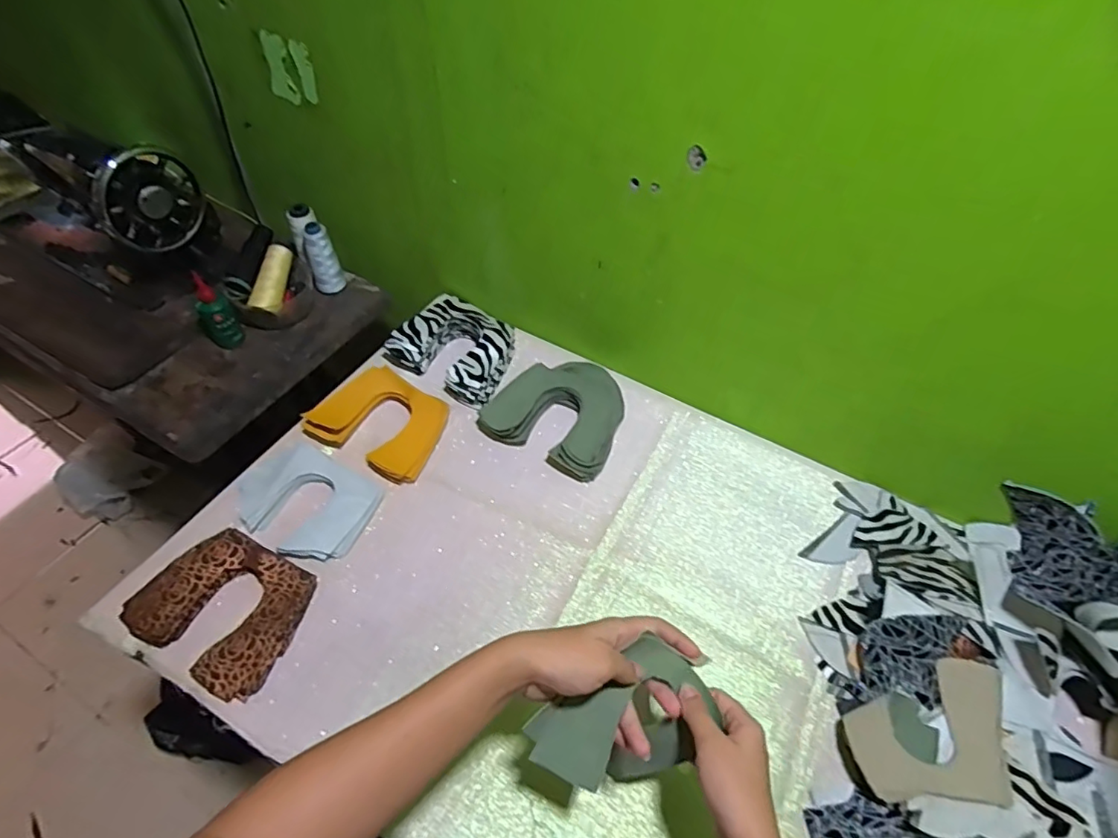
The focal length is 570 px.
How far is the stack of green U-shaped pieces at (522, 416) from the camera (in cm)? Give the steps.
Edge pixels: (482, 408), (603, 467)
Physical size: about 18.4 cm
Size in pixels = sqrt((603 - 482)^2 + (467 - 408)^2) = 135 px
Depth = focal length * physical size / size in pixels = 570 * 18.4 / 135 = 77.7 cm
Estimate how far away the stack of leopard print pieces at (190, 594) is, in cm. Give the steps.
Edge pixels: (133, 594), (264, 683)
Physical size: about 16.5 cm
Size in pixels = sqrt((264 - 133)^2 + (683 - 594)^2) = 158 px
Depth = focal length * physical size / size in pixels = 570 * 16.5 / 158 = 59.5 cm
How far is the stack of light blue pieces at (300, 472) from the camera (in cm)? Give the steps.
Edge pixels: (246, 473), (357, 539)
Physical size: about 15.2 cm
Size in pixels = sqrt((357 - 246)^2 + (539 - 473)^2) = 129 px
Depth = focal length * physical size / size in pixels = 570 * 15.2 / 129 = 67.2 cm
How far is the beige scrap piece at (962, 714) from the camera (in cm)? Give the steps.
Edge pixels: (843, 732), (1002, 732)
Physical size: about 14.4 cm
Size in pixels = 1002 - 843 = 159 px
Depth = focal length * physical size / size in pixels = 570 * 14.4 / 159 = 51.6 cm
